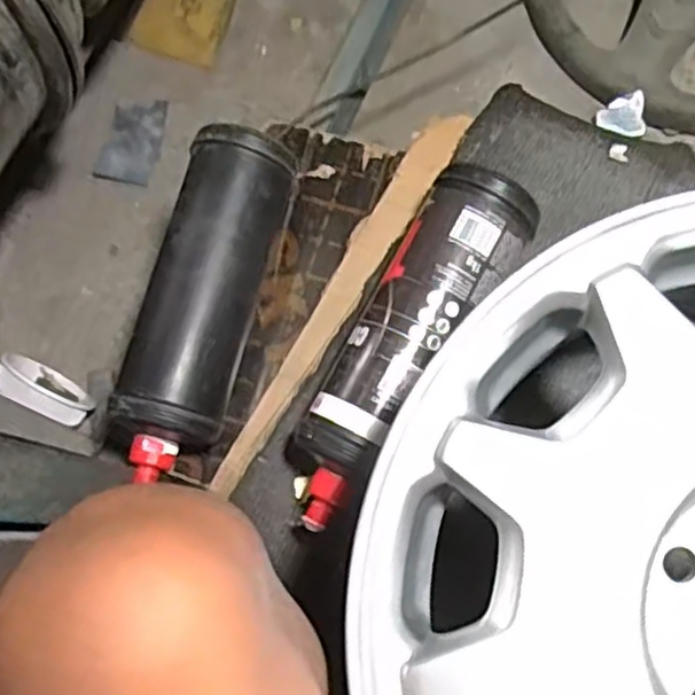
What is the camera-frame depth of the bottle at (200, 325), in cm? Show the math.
Edges: (255, 130), (142, 483)
Physical span parallel to the image plane ≈ 27.7 cm
Span in pixels = √((255 - 142)² + (483 - 130)²) = 371 px
Focal length ≈ 780 px
Depth = focal length × physical span / span in pixels = 780 × 27.7 / 371 = 58.2 cm
